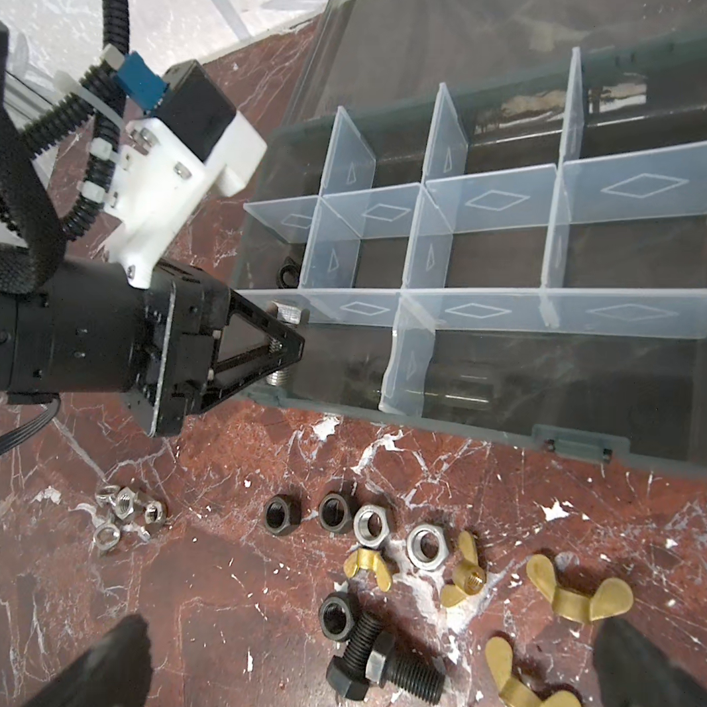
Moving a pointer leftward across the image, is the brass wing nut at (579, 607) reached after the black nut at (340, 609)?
no
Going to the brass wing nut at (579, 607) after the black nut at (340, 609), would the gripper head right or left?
right
